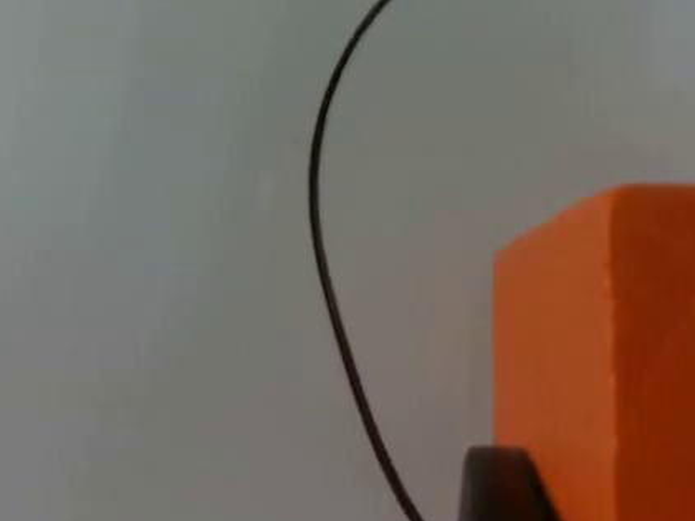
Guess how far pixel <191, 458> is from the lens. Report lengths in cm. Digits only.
14.6
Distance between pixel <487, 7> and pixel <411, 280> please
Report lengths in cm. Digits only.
4.3
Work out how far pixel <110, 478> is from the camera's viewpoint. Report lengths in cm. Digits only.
14.5
